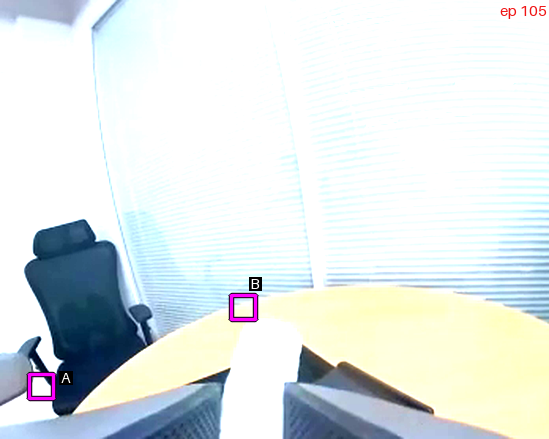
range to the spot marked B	64.8 cm
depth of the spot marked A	68.5 cm
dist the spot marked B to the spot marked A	122.1 cm
